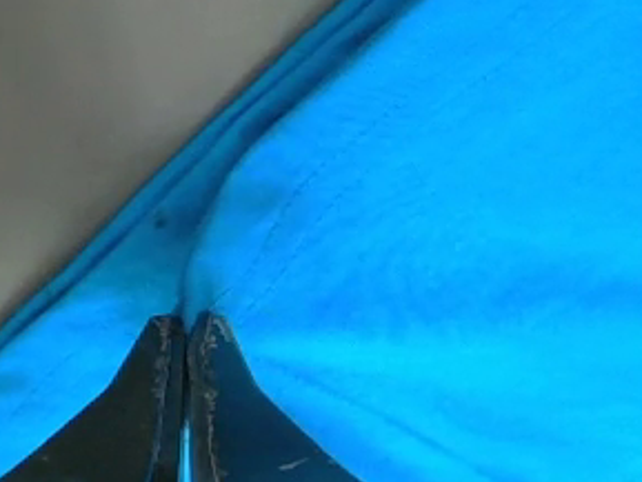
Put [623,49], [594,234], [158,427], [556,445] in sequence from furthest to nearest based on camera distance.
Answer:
1. [556,445]
2. [594,234]
3. [623,49]
4. [158,427]

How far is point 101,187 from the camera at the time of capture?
0.15 m

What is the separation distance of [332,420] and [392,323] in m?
0.03

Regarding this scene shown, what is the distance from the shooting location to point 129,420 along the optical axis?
95mm

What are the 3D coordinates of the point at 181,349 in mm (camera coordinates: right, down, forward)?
(-20, 16, 124)

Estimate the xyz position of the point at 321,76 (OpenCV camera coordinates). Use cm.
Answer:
(0.0, -2.8, 15.0)

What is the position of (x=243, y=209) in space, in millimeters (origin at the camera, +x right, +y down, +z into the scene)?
(-14, -6, 157)

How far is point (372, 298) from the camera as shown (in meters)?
0.17

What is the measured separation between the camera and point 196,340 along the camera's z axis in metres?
0.13

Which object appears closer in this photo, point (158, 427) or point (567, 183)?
point (158, 427)

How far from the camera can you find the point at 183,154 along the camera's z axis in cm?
15.1

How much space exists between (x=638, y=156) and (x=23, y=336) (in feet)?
0.41

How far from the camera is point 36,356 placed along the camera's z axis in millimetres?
166

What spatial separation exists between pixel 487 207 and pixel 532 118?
1.9cm

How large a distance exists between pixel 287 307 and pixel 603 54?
0.237ft

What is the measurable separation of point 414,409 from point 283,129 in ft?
0.25

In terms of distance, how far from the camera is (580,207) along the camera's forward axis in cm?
17.9

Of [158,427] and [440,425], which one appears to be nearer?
[158,427]

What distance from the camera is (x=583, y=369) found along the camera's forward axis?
0.674ft

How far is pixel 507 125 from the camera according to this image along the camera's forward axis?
16.4cm

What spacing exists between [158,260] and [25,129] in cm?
3.6

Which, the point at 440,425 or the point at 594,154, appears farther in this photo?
the point at 440,425

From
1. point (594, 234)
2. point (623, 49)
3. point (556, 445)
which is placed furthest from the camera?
point (556, 445)
